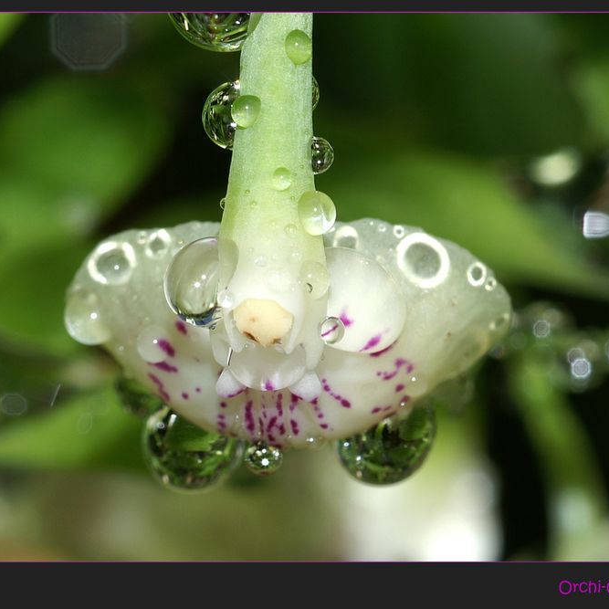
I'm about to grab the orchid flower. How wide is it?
The estimated width of the orchid flower is 0.015 metres.
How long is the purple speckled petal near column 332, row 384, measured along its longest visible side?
Lengthwise, the purple speckled petal near column 332, row 384 comes in at around 0.016 metres.
